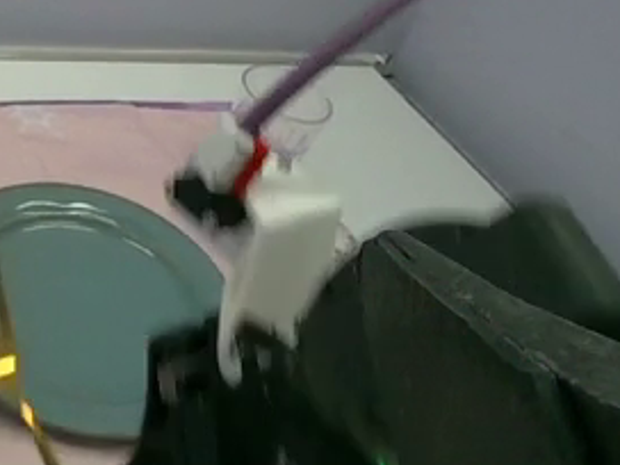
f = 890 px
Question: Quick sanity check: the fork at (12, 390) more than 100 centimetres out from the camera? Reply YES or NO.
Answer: NO.

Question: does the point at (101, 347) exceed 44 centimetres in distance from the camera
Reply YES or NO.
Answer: YES.

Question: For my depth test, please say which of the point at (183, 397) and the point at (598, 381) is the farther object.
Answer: The point at (183, 397).

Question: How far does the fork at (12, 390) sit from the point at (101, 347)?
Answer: 7.5 centimetres.

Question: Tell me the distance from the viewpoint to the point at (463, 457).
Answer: 11.3 centimetres.

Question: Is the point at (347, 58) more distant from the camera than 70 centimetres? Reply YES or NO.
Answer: YES.

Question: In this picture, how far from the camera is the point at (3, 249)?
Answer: 59.8 centimetres.

